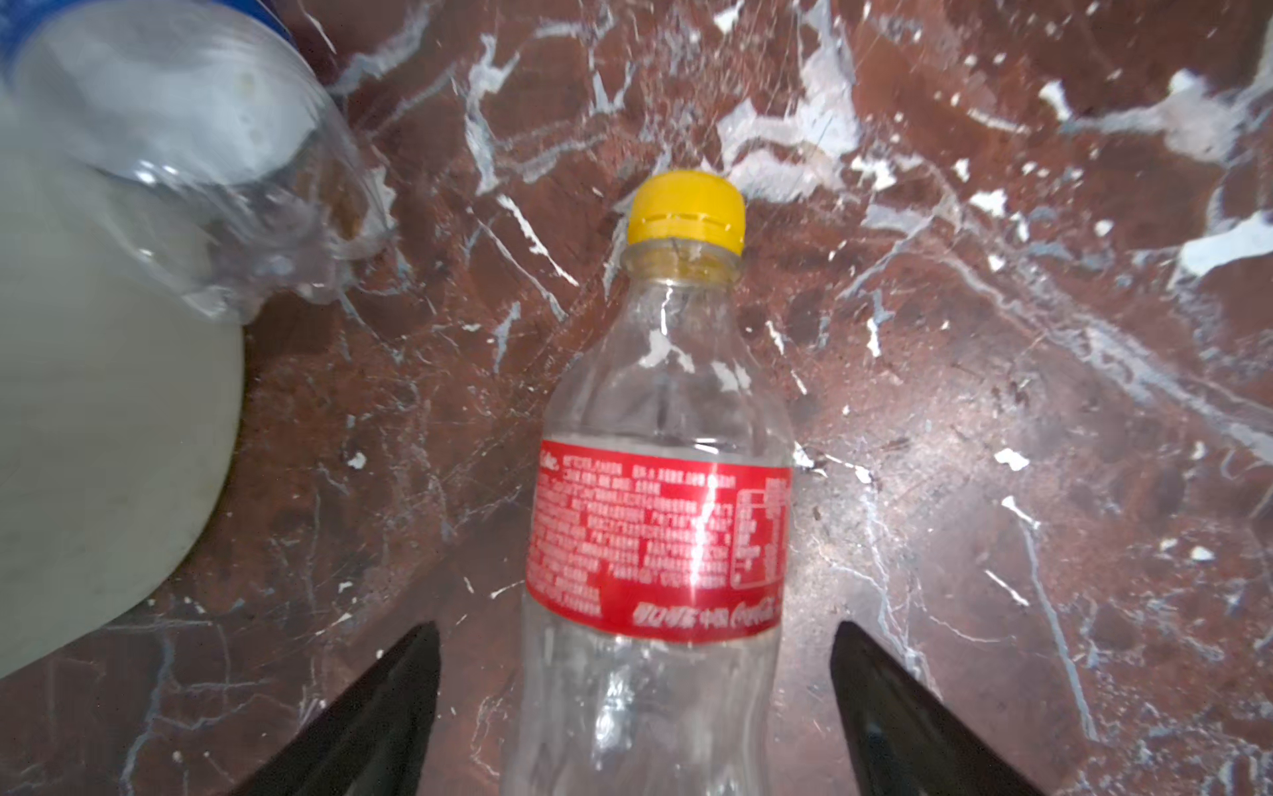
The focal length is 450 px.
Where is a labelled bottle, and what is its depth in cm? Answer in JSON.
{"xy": [656, 559], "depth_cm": 8.1}
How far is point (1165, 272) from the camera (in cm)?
11.9
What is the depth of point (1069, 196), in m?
0.120
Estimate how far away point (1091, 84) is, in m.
0.117
